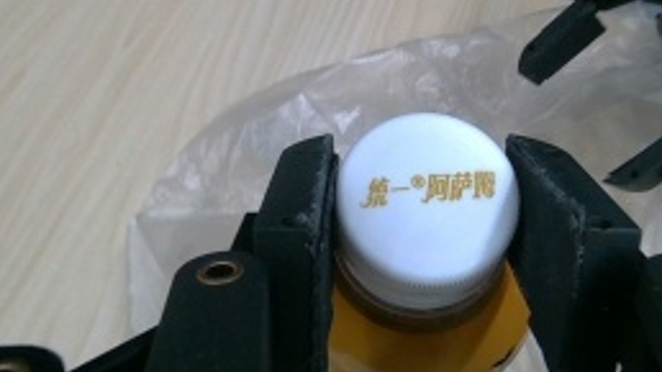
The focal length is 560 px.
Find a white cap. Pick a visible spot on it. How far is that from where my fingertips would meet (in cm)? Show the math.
Where the fingertips would meet: at (419, 183), depth ≈ 11.4 cm
White cap: at (427, 178), depth ≈ 8.9 cm
Ahead = object depth − fingertip depth = 8.9 − 11.4 = -2.5 cm
Right of the fingertips ≈ -0.1 cm
Down from the fingertips ≈ -0.2 cm
Total distance = √(ahead² + right² + down²) = √((-2.5)² + (-0.1)² + (-0.2)²) = 2.5 cm
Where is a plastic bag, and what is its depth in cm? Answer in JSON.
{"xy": [622, 93], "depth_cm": 32.6}
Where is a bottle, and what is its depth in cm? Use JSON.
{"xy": [429, 306], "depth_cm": 8.6}
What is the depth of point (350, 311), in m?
0.094
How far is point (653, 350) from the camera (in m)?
0.068
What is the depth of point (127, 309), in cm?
29.3
